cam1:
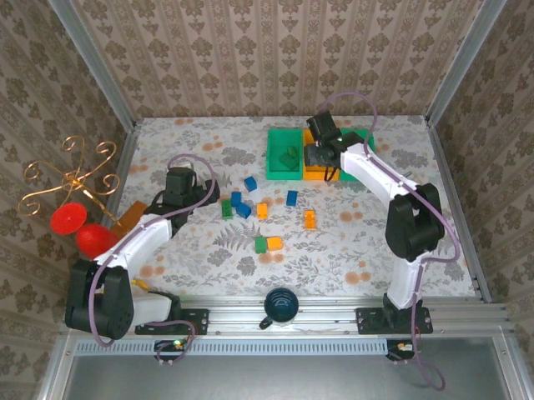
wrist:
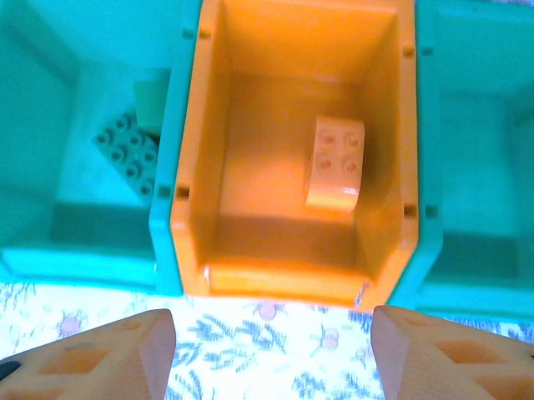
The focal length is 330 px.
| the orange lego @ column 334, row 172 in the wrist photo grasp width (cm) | 3.0 |
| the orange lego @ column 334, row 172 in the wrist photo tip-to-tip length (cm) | 5.9 |
